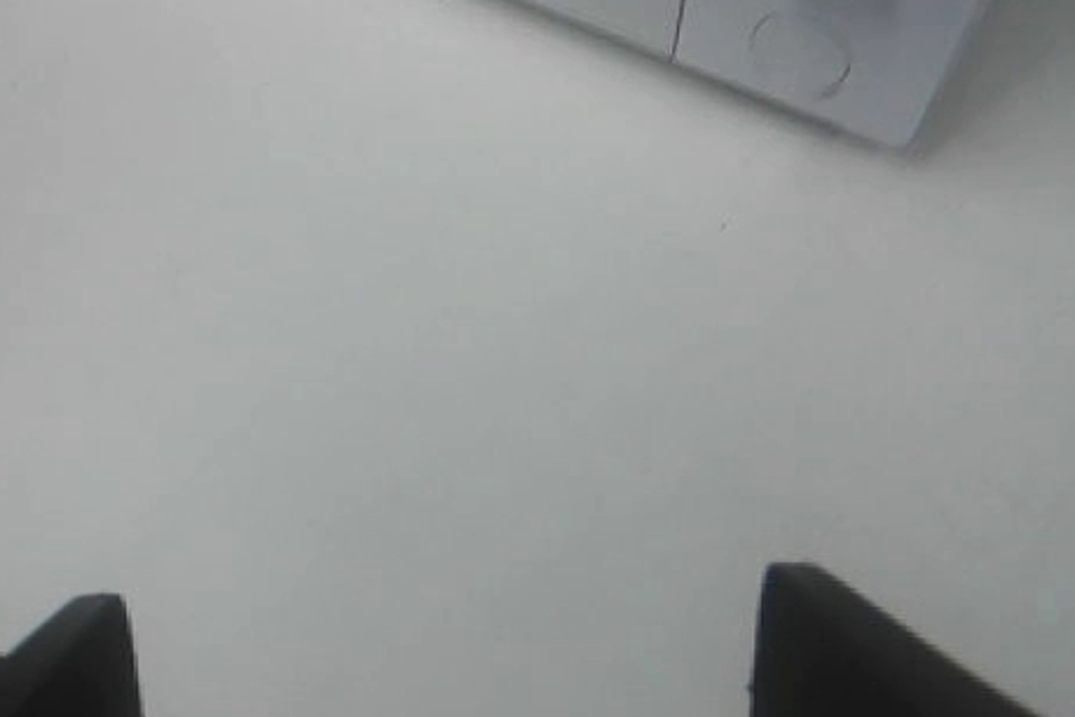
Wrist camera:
Determine the physical width of the round button at pixel (x=802, y=59). Answer in centimeters. Return JSON.

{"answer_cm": 3.5}

What's the distance to the round button at pixel (x=802, y=59) from the camera position? Answer in centimeters. Return JSON.

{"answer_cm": 40.5}

